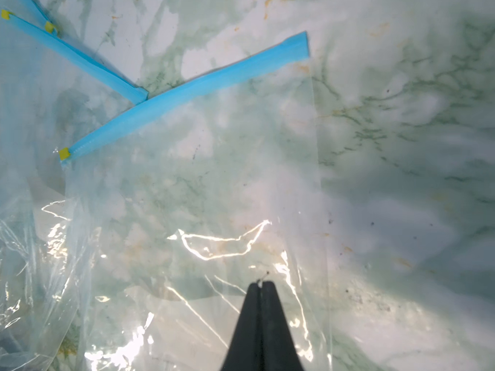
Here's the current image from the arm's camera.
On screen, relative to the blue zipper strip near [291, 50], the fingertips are lower.
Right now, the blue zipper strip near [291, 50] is 11.8 cm from the gripper tips.
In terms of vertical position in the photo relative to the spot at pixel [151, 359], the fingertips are further up.
